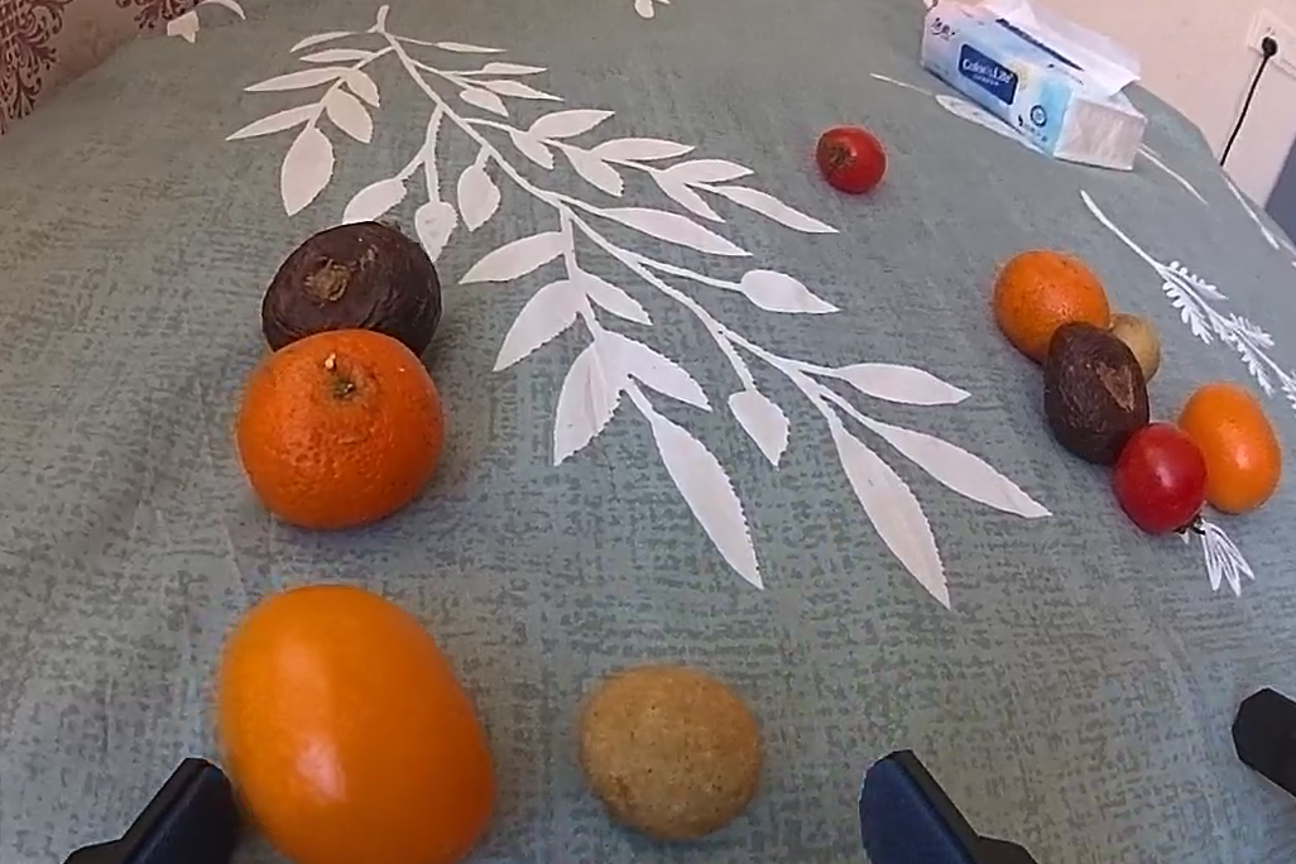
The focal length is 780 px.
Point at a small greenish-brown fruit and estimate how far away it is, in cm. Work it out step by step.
Position in the image: (670, 747)
Edges: (581, 752), (761, 752)
Size in the image = 761 - 581 = 180 px
Real size ≈ 2.6 cm
Distance from the camera = focal length × real size / size in the image = 780 × 2.6 / 180 = 11.3 cm
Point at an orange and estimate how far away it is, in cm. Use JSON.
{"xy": [348, 724], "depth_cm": 9.0}
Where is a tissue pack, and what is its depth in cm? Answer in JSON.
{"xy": [1056, 80], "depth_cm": 29.4}
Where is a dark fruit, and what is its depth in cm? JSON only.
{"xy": [368, 274], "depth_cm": 16.0}
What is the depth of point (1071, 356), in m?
0.173
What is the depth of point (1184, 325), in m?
0.240
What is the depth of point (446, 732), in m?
0.097
